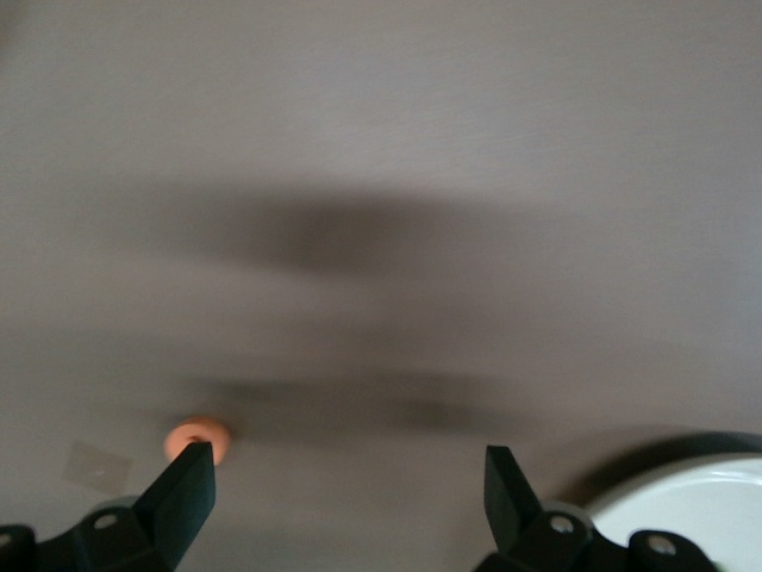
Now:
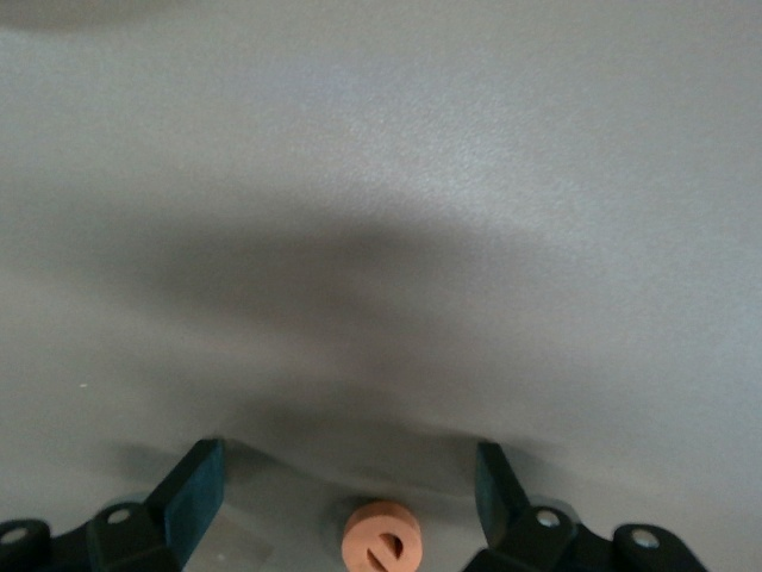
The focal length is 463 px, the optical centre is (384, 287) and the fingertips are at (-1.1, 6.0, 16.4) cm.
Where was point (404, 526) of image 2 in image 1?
[212, 433]
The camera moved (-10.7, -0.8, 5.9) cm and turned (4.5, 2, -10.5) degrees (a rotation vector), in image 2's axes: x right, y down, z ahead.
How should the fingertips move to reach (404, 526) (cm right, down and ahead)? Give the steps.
Same point in image 1: (212, 433)
Lens distortion: small
Without the rotation = (212, 433) rotated by (-4.5, -2, 10.5) degrees = (160, 439)
Parallax in x = 160 − 404 = -244 px
Pixels from centre = 160 − 384 = -224 px
Depth = (focal length × move right − pixels from centre × move ahead) ÷ parallax = (463 × (-10.7) − (-224) × 5.9) ÷ (-244) = (-4954.1 − (-1321.6)) ÷ (-244) = -3632.5 ÷ (-244) = 14.9 cm
Right of the camera = (x − centre x) × depth ÷ focal length = (404 − 384) × 14.9 ÷ 463 = 0.6 cm
Down from the camera = (y − centre y) × depth ÷ focal length = (526 − 287) × 14.9 ÷ 463 = 7.7 cm
From the fingertips = (right, down, depth) − fingertips = (0.6, 7.7, 14.9) − (-1.1, 6.0, 16.4) = (1.7, 1.7, -1.5) cm
Would closing now pinch that exact spot? maybe
